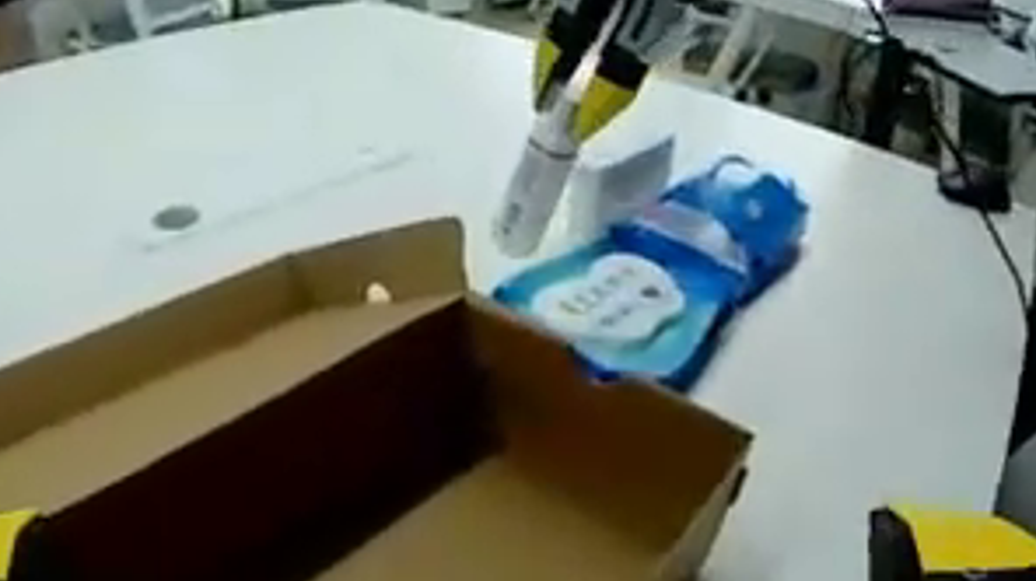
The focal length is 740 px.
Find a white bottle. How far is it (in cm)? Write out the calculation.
Position in the image: (547, 166)
Endpoints: (508, 255), (572, 104)
Apparent span = √((572 - 508)² + (255 - 104)²) = 164 px
Physical span ≈ 11.0 cm
Distance from the camera = focal length × physical span / apparent span = 740 × 11.0 / 164 = 49.6 cm
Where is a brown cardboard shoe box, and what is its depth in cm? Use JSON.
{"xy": [365, 537], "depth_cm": 31.3}
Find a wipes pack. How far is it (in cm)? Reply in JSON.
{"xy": [638, 299], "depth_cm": 45.2}
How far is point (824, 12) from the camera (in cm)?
202.1
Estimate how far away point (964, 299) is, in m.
0.52
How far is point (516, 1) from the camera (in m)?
4.87
